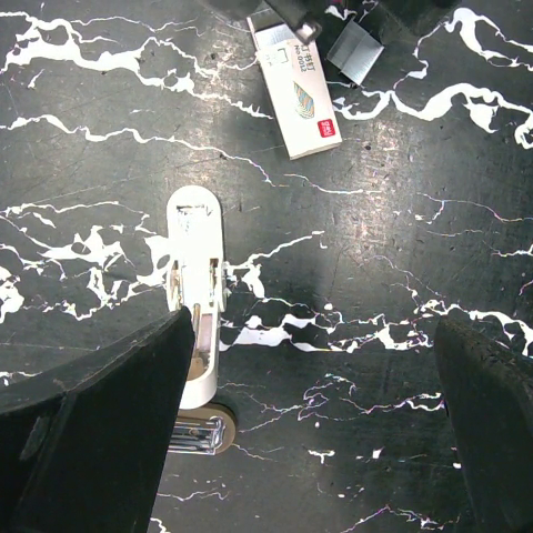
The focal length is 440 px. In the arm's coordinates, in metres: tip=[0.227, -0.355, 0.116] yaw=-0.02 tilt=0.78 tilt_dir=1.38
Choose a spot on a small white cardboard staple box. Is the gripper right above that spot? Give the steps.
Small white cardboard staple box: pixel (295, 82)
Where the gripper would land: (285, 284)
Gap right in the picture ≈ 0.003 m
Gap up in the picture ≈ 0.103 m
Picture right, in the arm's axes = (cos(yaw), sin(yaw)) = (cos(-0.02), sin(-0.02)) = (1.000, -0.020)
Picture up, in the arm's axes = (-sin(yaw), cos(yaw)) = (0.020, 1.000)
Move = gap right × picture right + gap up × picture up = 0.003 × (1.000, -0.020) + 0.103 × (0.020, 1.000) = (0.005, 0.103) m
Target = tip + move = (0.227, -0.355) + (0.005, 0.103) = (0.232, -0.252) m
Length of the move = √(0.005² + 0.103²) = 0.103 m
Lined up (within 0.02 m)? 0.103 ≥ 0.02, so no
